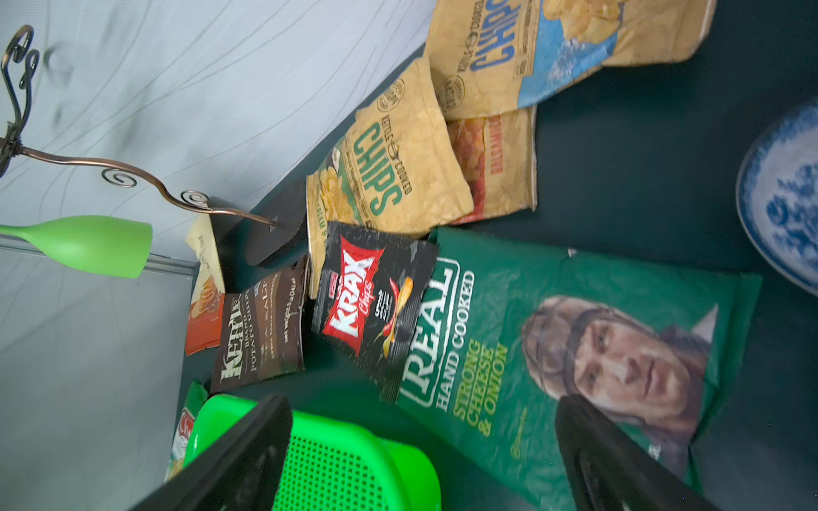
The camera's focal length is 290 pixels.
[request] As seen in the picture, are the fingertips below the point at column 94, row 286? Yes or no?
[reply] yes
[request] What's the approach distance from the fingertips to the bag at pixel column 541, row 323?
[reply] ~12.7 centimetres
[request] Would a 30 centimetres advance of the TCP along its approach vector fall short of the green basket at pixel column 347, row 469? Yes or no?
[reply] no
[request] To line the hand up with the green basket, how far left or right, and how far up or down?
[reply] left 7.7 centimetres, down 24.7 centimetres
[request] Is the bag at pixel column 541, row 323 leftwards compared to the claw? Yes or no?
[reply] no
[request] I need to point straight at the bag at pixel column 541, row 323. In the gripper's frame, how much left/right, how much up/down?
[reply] right 10.1 centimetres, down 7.2 centimetres
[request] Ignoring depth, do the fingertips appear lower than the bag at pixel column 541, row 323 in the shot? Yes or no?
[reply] yes
